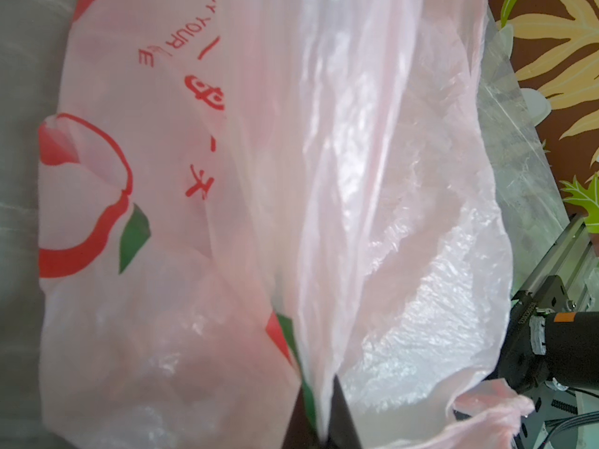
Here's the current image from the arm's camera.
- Does point (320,415) appear deeper in the image than point (69,72)?
= No
- I need to know which of point (523,153) and point (77,101) is farther from the camera.
= point (523,153)
- What depth does the camera see point (504,111) at (cm)? Roughly is fine. Number only.
= 40
- How far from the camera would you say point (17,375) is (cm)? Roughly is fine. Number only.
= 11
- What's the range from the camera to point (549,425) (cm)? Roughly is fine. Number only.
= 28
- how far is point (17,375) from point (77,101) in real life
Measure in cm. Roughly is fine. Number only.
= 10
- How far off is point (504,111) from point (549,425) (cm)? Roughly is fine. Number only.
= 34
